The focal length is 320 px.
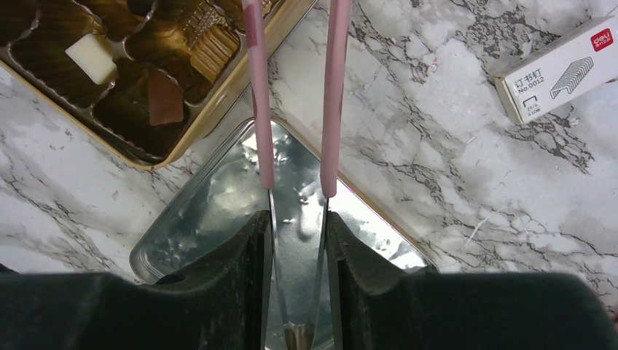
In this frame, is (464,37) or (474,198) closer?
(464,37)

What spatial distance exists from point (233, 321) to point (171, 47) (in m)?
0.15

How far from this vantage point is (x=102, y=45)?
16.0 centimetres

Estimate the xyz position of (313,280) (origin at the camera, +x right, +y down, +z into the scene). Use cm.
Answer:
(0.2, 8.3, 25.5)

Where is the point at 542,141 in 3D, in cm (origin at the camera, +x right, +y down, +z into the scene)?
(14.5, -2.2, 19.6)

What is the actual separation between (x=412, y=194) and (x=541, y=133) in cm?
8.6

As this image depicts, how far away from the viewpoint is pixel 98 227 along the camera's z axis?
260 mm

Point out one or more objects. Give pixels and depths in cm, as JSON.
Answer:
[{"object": "tin", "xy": [218, 102], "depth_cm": 16.1}]

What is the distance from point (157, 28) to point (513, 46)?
0.19 meters

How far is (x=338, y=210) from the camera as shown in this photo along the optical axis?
0.23 metres

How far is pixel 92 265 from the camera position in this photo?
278mm

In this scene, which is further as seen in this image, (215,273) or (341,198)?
(341,198)

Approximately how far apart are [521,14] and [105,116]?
231 mm

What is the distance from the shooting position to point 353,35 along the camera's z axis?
0.18 m

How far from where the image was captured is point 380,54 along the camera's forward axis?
0.18m

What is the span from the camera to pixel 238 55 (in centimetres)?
14.2

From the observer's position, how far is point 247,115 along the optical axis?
0.21 metres
